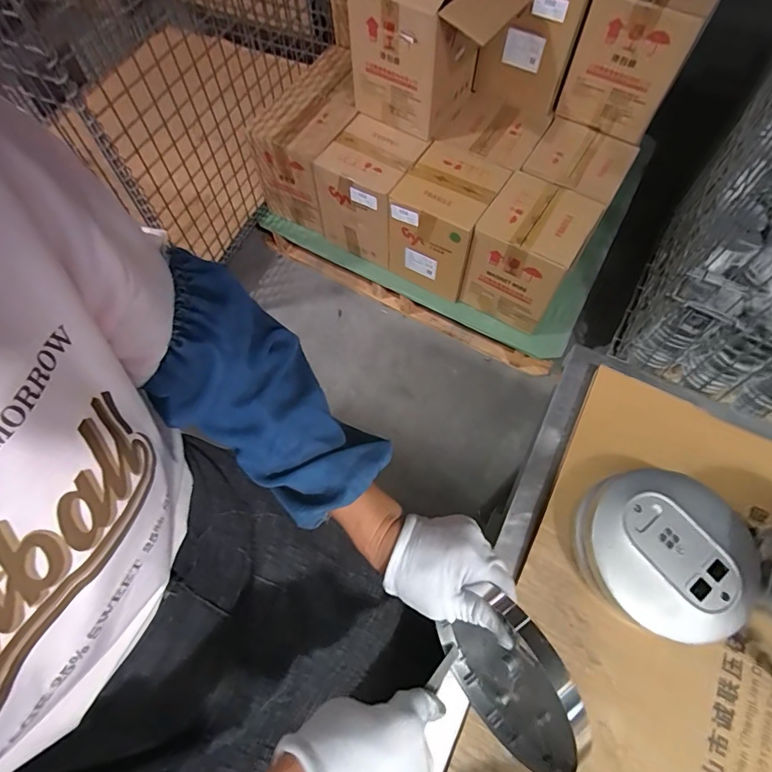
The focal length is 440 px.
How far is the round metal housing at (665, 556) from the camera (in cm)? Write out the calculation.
Edges: (573, 553), (759, 554)
Real size ≈ 16.2 cm
Size in the image = sqrt((759 - 573)^2 + (554 - 553)^2) = 186 px
Depth = focal length * real size / size in the image = 440 * 16.2 / 186 = 38.3 cm
